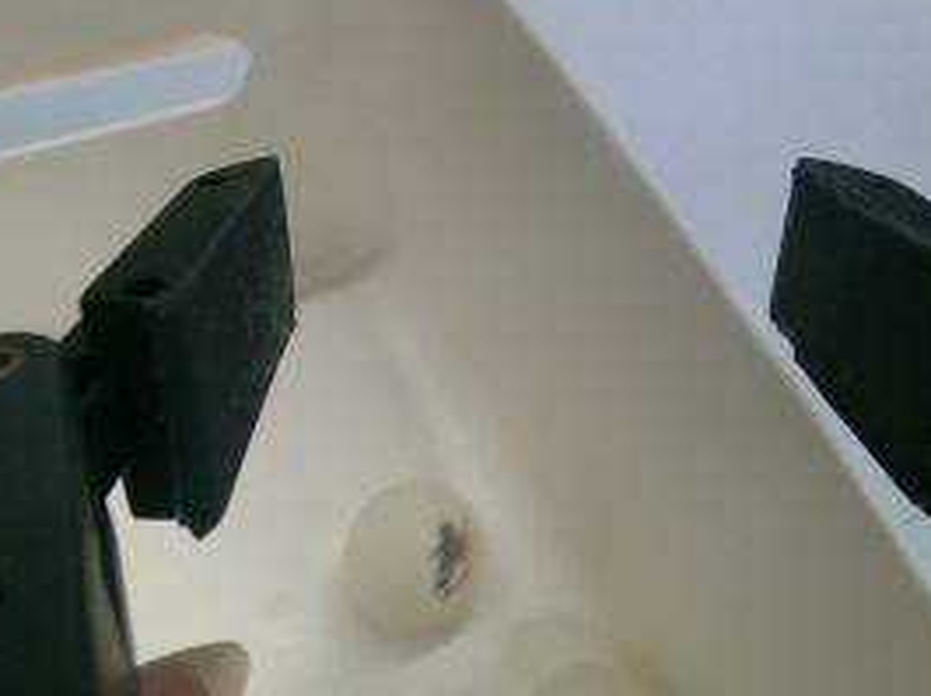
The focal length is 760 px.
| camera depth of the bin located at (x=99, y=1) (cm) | 17.8 |
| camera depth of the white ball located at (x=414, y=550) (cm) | 23.3 |
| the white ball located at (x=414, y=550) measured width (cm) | 4.5 |
